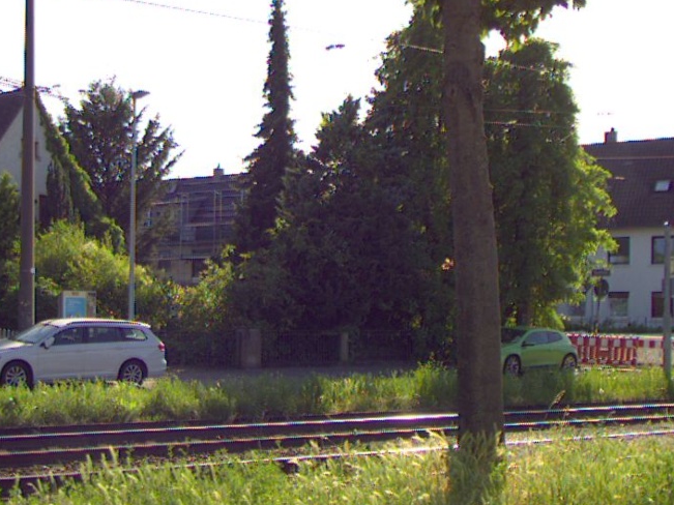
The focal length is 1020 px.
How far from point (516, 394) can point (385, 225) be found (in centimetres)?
1430

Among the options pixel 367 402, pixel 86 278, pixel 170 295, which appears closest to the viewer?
pixel 367 402

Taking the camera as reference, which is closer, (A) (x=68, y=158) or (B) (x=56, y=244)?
(B) (x=56, y=244)

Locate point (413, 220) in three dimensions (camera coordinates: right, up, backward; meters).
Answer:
(2.54, 1.04, -36.57)

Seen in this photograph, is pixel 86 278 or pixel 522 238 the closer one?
pixel 86 278

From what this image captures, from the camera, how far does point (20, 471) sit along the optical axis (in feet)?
28.6

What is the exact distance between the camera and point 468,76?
7260 mm

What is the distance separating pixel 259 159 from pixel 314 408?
92.8 ft

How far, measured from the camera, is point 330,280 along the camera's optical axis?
3078cm

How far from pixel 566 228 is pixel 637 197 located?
74.8 feet

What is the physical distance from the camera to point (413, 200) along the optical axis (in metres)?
36.2

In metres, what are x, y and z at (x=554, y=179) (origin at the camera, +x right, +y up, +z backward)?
(6.95, 2.26, -35.36)

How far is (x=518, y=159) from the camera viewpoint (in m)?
36.2

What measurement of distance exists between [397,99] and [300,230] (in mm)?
9134

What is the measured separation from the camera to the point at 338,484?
609 centimetres

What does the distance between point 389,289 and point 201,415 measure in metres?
19.2

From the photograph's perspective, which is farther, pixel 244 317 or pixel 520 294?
pixel 520 294

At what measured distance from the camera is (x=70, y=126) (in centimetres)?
4827

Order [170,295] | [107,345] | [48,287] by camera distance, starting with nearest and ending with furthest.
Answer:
[107,345] → [48,287] → [170,295]

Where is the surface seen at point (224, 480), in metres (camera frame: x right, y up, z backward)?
(-0.75, -1.45, -6.64)

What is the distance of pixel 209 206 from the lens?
65.3m

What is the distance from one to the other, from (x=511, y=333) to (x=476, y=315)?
24.1 meters

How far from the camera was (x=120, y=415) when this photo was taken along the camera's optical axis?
535 inches
